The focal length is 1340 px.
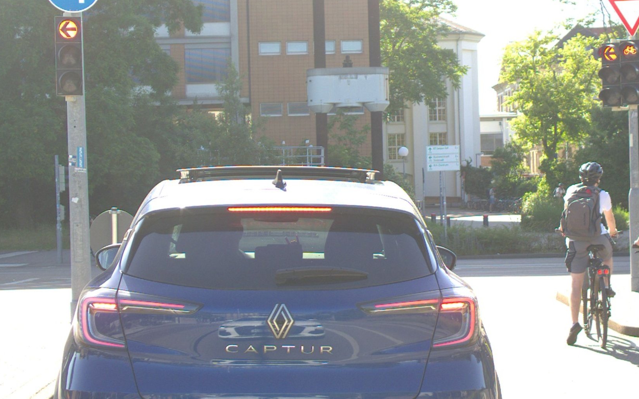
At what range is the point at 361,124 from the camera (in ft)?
225

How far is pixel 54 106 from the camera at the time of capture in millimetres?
52843

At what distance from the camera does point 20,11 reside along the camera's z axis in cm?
4992

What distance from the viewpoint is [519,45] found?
3084 inches

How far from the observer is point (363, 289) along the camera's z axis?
5048 mm

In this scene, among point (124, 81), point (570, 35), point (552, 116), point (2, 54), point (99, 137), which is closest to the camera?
point (2, 54)

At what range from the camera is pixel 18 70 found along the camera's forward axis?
50809 mm

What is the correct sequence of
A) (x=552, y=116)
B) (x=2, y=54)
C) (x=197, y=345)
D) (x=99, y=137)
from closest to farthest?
(x=197, y=345), (x=2, y=54), (x=99, y=137), (x=552, y=116)

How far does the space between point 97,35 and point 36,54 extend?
3942 millimetres

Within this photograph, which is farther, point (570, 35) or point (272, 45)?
point (272, 45)

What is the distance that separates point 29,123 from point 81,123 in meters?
3.97

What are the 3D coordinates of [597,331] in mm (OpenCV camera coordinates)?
(2666, 1255, 12817)

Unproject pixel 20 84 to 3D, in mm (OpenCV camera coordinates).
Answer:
(-11828, -4516, 52966)

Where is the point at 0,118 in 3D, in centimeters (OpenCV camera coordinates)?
(-1217, -309, 5112)

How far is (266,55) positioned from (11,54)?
30080mm

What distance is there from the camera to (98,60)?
53.4m

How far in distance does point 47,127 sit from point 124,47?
5246 mm

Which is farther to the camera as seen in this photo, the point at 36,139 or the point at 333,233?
the point at 36,139

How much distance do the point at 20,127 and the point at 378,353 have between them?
47563 millimetres

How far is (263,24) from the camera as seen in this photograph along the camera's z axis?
79504 millimetres

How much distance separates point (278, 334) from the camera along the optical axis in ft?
15.7

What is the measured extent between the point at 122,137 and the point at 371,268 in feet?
163

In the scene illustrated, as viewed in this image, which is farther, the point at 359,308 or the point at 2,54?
the point at 2,54
